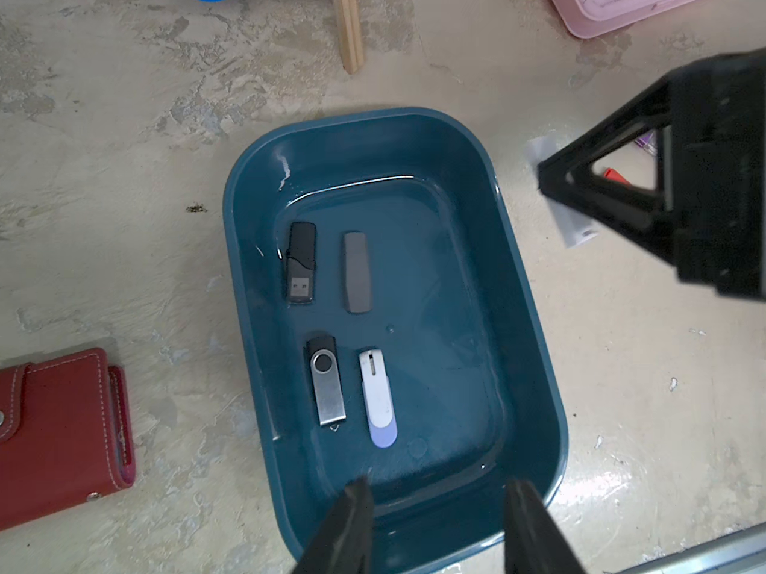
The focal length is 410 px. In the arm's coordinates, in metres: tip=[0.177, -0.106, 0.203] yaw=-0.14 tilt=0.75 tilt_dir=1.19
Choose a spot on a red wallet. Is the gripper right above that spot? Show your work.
Red wallet: at (11, 446)
Spot straight below the gripper: (386, 427)
Offset right in the picture ≈ -0.202 m
Offset up in the picture ≈ -0.004 m
Picture right, in the arm's axes = (cos(yaw), sin(yaw)) = (cos(-0.14), sin(-0.14)) = (0.990, -0.140)
Picture up, in the arm's axes = (-sin(yaw), cos(yaw)) = (0.140, 0.990)
Move = offset right × picture right + offset up × picture up = -0.202 × (0.990, -0.140) + (-0.004) × (0.140, 0.990) = (-0.201, 0.024) m
Target = tip + move = (0.177, -0.106) + (-0.201, 0.024) = (-0.024, -0.082) m
Length of the move = √((-0.201)² + 0.024²) = 0.202 m
Lined up (within 0.02 m)? 0.202 ≥ 0.02, so no
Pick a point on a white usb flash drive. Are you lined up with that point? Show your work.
White usb flash drive: at (377, 391)
Spot straight below the gripper: (386, 427)
Offset right in the picture ≈ -0.006 m
Offset up in the picture ≈ 0.021 m
Picture right, in the arm's axes = (cos(yaw), sin(yaw)) = (cos(-0.14), sin(-0.14)) = (0.990, -0.140)
Picture up, in the arm's axes = (-sin(yaw), cos(yaw)) = (0.140, 0.990)
Move = offset right × picture right + offset up × picture up = -0.006 × (0.990, -0.140) + 0.021 × (0.140, 0.990) = (-0.003, 0.022) m
Target = tip + move = (0.177, -0.106) + (-0.003, 0.022) = (0.174, -0.084) m
Length of the move = √((-0.003)² + 0.022²) = 0.022 m
Lined up (within 0.02 m)? 0.022 ≥ 0.02, so no
